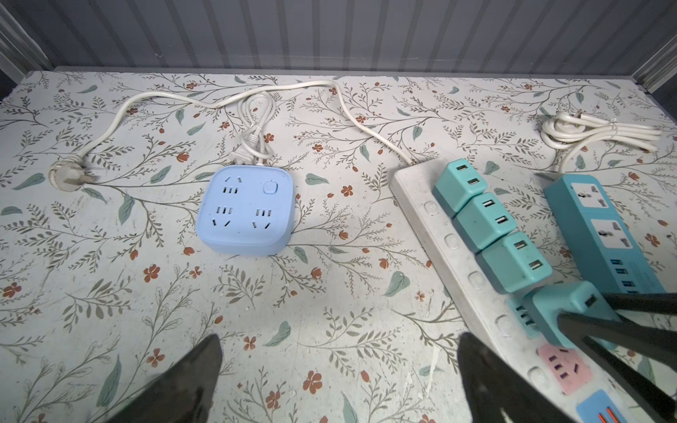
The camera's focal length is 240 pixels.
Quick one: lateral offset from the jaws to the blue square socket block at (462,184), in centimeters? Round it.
right 13 centimeters
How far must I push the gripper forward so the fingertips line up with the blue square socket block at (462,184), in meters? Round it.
approximately 0.16 meters
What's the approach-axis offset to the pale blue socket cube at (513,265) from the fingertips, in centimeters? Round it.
approximately 10 centimeters
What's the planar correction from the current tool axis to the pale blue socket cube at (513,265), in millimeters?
right 154 millimeters, then down 44 millimeters
